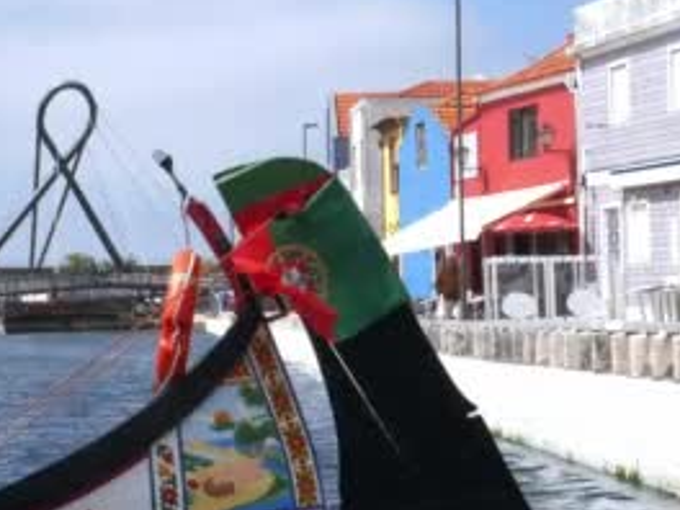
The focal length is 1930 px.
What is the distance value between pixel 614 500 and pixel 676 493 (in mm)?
624

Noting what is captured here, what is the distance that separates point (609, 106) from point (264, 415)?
32070 millimetres

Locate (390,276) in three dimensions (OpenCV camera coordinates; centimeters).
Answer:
(26, 12, 1018)

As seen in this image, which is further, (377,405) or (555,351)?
(555,351)

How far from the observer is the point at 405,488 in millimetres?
10359

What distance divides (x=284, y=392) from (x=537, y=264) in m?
29.0

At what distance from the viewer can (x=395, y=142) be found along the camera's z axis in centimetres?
6911

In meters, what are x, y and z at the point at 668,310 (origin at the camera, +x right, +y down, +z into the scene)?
(5.13, 0.86, 29.95)

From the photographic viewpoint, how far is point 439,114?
64.7m

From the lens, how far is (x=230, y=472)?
10.0 metres

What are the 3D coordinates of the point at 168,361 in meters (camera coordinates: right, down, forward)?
(-0.94, 0.59, 10.66)

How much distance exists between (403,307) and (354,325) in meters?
0.28

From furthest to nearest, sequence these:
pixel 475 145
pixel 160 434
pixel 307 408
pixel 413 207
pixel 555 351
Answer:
pixel 413 207 > pixel 475 145 > pixel 307 408 > pixel 555 351 > pixel 160 434

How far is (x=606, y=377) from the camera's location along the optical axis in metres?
23.4

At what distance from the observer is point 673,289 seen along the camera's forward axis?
2972 centimetres

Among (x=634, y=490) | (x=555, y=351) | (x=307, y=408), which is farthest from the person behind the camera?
(x=307, y=408)

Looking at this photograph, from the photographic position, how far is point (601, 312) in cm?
3236

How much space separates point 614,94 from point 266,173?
105 feet

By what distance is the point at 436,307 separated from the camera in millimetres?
46300

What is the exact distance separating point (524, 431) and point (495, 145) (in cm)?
2578

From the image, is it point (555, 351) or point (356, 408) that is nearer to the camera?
point (356, 408)

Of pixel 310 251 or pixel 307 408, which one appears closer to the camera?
pixel 310 251

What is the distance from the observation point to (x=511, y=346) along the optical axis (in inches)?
1239
